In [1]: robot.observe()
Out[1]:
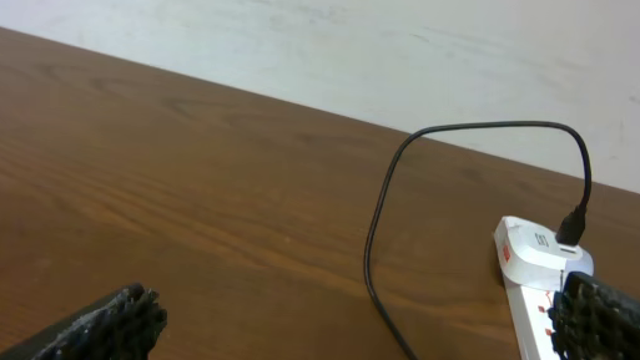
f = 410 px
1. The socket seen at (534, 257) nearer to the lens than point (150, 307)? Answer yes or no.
No
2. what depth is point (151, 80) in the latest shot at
Measured from the camera, point (151, 80) in the latest shot is 61.2 cm away.
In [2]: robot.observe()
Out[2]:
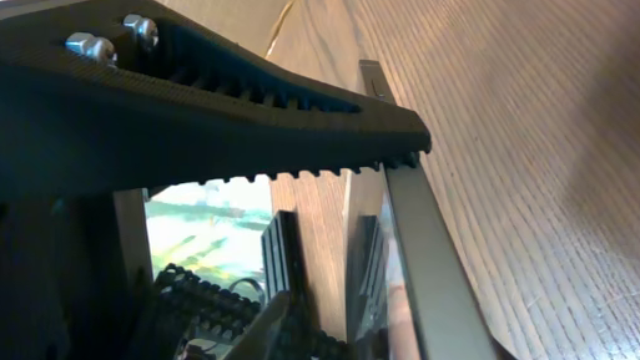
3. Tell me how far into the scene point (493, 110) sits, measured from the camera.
From the lens, point (493, 110) is about 25.2 cm away.
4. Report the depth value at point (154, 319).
From where the picture was taken, point (154, 319) is about 12.9 cm away.
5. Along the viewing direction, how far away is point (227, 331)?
Point (227, 331) appears at a camera distance of 13.3 cm.
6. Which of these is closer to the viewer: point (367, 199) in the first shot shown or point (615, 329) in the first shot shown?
Comparing how far point (367, 199) in the first shot shown and point (615, 329) in the first shot shown are from the camera, the nearer is point (615, 329) in the first shot shown.
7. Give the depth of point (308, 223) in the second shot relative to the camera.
The photo places point (308, 223) in the second shot at a depth of 45.8 cm.
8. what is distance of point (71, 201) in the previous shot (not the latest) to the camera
The estimated depth of point (71, 201) in the previous shot (not the latest) from the camera is 36.6 cm.
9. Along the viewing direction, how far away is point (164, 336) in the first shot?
Point (164, 336) in the first shot appears at a camera distance of 27.1 cm.
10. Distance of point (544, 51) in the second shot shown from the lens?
Point (544, 51) in the second shot shown sits 22.5 cm from the camera.
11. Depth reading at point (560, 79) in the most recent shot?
The distance between the lens and point (560, 79) in the most recent shot is 21.3 cm.
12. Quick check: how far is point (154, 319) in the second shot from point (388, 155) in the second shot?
Point (388, 155) in the second shot lies at a distance from point (154, 319) in the second shot of about 9.4 cm.
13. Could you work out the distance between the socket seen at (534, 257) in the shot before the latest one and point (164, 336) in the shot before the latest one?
The straight-line distance between the socket seen at (534, 257) in the shot before the latest one and point (164, 336) in the shot before the latest one is 28.2 cm.
